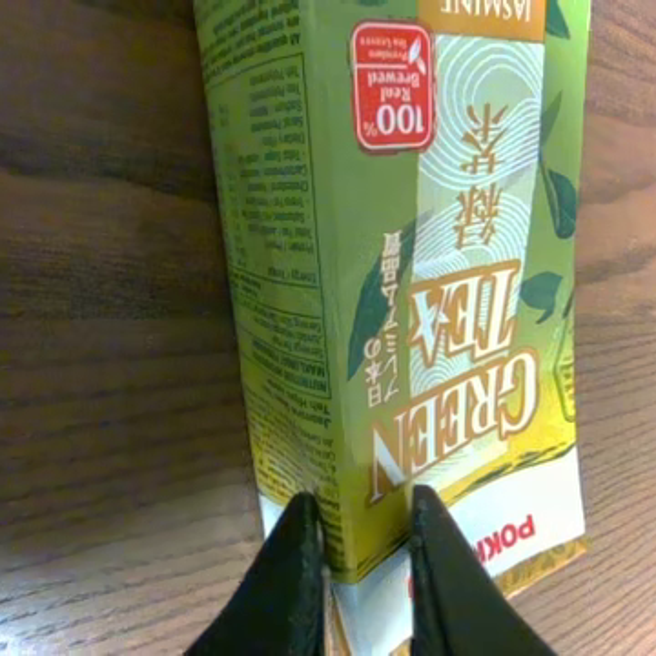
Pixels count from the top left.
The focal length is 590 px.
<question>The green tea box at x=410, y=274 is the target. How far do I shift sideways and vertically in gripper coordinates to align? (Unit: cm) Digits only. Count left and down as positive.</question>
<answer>(-0.9, -4.0)</answer>
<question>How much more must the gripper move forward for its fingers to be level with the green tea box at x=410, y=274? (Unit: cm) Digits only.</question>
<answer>1.7</answer>
